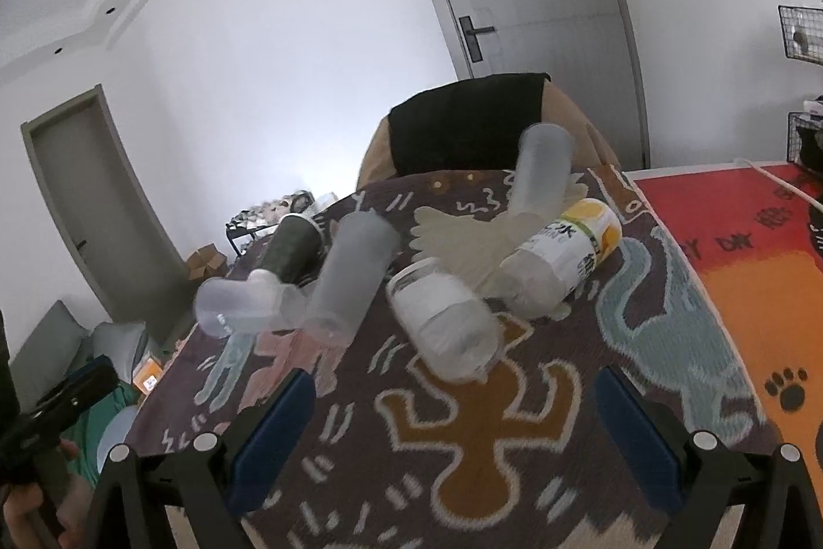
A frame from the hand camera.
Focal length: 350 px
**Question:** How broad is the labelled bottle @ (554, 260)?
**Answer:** around 5.8 cm

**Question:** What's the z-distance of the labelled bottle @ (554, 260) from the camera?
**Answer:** around 28.3 cm

